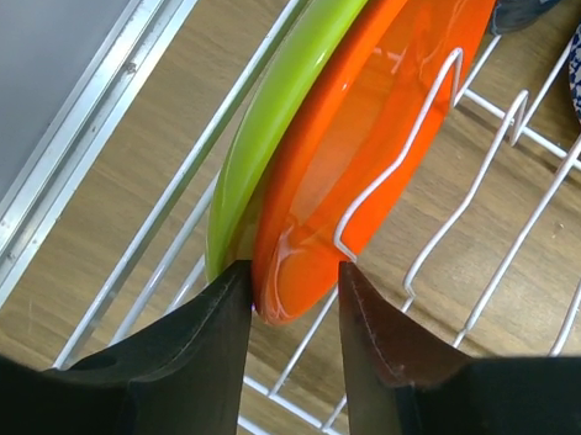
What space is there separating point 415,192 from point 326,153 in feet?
0.219

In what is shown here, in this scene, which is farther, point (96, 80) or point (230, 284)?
point (96, 80)

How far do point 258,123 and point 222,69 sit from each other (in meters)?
0.154

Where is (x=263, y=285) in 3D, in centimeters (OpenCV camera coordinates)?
(-0.7, 1.9, 13.5)

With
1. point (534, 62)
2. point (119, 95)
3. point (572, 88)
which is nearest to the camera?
point (572, 88)

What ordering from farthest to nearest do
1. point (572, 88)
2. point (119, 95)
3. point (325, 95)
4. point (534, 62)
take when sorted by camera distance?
point (119, 95), point (534, 62), point (572, 88), point (325, 95)

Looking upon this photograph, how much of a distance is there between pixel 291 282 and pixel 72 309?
128 mm

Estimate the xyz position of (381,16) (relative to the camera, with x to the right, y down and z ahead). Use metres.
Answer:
(0.020, -0.043, 0.102)

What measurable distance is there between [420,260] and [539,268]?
0.210 ft

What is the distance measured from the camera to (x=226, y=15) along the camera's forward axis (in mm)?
247

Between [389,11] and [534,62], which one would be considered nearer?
[389,11]

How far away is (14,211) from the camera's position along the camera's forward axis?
0.271 meters

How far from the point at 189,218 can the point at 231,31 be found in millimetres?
98

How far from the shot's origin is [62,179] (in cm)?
27.0

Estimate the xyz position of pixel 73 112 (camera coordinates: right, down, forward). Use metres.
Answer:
(-0.121, -0.058, 0.273)

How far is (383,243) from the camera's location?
24.6 centimetres

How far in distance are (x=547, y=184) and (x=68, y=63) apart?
0.259 metres

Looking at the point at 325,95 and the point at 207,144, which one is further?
the point at 207,144

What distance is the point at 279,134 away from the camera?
0.342 ft

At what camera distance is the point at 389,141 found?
0.708 ft

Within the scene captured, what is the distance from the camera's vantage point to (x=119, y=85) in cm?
27.2

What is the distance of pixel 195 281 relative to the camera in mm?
244

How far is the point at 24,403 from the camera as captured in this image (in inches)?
1.60
